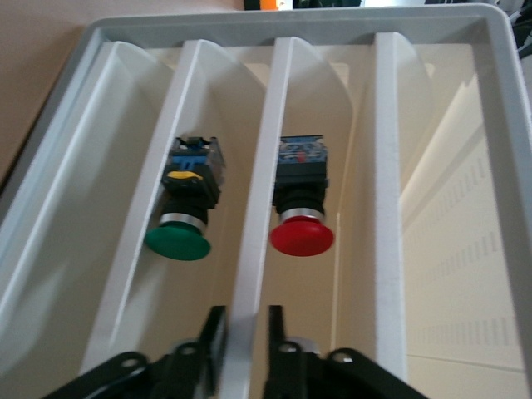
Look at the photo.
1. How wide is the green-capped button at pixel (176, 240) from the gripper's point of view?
0.035m
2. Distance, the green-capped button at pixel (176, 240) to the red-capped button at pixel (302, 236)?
0.072m
